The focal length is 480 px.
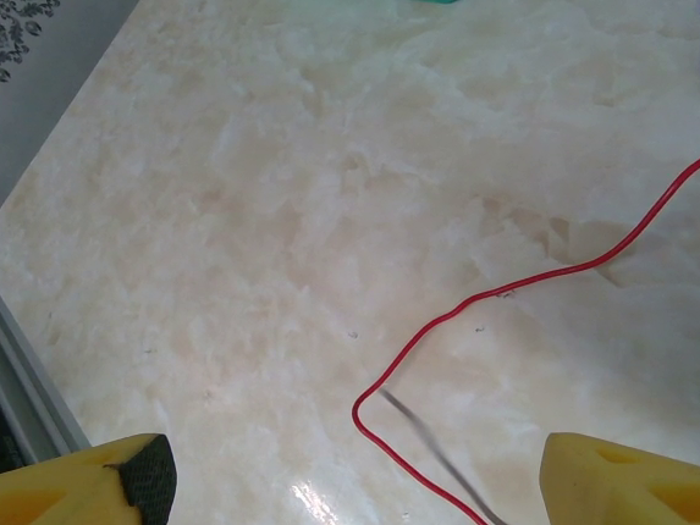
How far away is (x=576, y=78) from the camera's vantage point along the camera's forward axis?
0.255 metres

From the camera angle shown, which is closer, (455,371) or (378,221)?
(455,371)

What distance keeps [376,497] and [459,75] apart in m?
0.242

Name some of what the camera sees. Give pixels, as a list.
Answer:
- thin bright red wire (420, 333)

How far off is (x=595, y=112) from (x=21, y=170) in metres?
0.603

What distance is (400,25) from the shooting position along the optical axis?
0.326 metres

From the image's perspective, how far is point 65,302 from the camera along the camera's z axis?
400mm

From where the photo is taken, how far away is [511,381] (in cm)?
22.1

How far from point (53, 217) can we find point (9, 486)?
450mm

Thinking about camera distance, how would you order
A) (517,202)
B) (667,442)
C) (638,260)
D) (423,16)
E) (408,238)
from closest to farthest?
(667,442) → (638,260) → (517,202) → (408,238) → (423,16)

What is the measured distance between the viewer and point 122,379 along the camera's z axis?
340 millimetres

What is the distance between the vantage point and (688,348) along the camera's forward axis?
19.3cm

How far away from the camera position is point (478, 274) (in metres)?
0.245

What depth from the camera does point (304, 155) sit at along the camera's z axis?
0.328 metres

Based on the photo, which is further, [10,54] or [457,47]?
[10,54]

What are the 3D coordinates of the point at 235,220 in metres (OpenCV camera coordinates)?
(-0.080, -0.029, 0.339)

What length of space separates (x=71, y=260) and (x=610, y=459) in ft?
1.456

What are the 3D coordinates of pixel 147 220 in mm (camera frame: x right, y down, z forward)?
(-162, -33, 384)
